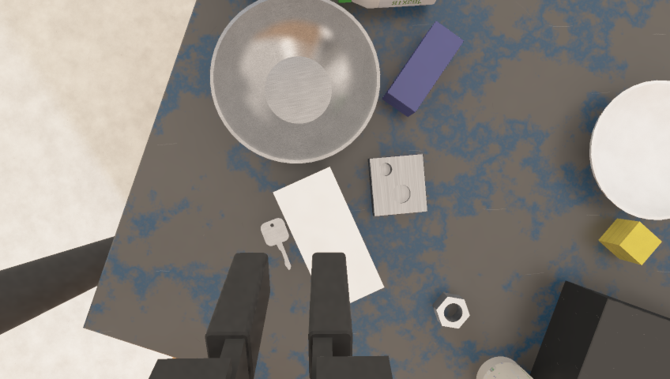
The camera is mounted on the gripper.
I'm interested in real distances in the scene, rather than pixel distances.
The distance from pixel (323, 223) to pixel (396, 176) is 3.8 inches.
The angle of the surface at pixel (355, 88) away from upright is 46 deg.
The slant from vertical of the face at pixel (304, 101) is 90 deg.
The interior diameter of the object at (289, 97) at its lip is 6.0 inches.
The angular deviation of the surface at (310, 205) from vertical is 90 deg.
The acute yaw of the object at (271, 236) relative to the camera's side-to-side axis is 69 deg.
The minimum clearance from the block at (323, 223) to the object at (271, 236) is 0.3 inches.
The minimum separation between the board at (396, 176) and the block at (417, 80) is 1.6 inches.
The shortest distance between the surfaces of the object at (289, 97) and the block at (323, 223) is 0.4 inches.
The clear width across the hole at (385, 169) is 0.5 inches.
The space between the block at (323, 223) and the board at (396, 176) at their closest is 0.9 inches.
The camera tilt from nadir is 3 deg.
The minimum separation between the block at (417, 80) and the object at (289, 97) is 0.6 inches.
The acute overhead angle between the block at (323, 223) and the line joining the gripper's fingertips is 66 deg.
